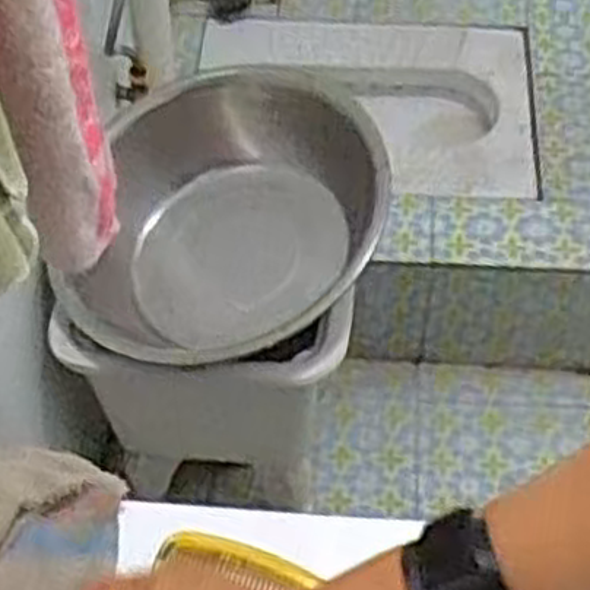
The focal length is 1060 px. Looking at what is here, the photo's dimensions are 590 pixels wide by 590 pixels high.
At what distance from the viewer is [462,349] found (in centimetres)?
159.0

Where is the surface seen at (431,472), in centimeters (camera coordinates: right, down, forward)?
(19.7, 25.6, 153.3)

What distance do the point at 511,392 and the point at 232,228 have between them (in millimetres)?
552

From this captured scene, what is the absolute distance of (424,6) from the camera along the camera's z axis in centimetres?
177.0

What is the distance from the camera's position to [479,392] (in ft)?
5.219

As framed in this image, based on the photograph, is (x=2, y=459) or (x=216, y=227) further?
(x=216, y=227)

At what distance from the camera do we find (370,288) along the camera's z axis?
1.507 meters

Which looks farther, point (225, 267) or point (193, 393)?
point (193, 393)

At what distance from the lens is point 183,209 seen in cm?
125.8

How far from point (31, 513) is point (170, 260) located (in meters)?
0.702

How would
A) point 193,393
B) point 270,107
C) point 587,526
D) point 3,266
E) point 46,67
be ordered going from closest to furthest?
1. point 587,526
2. point 3,266
3. point 46,67
4. point 270,107
5. point 193,393

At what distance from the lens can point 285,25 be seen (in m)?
1.780

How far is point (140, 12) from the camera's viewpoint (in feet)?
5.332

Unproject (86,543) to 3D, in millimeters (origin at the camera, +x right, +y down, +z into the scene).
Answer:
(-116, 139, 584)

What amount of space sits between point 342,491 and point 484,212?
44.2cm

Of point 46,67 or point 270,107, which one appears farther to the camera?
point 270,107

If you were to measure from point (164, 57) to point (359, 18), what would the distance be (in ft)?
1.161

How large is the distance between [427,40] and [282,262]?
641mm

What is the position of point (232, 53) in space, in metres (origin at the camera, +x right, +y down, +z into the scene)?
(-0.103, -0.398, 1.772)

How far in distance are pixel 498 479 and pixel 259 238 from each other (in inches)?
20.68

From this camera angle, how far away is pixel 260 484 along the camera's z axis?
58.15 inches

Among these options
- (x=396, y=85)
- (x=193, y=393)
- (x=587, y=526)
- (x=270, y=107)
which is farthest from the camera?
(x=396, y=85)

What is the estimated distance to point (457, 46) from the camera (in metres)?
1.731
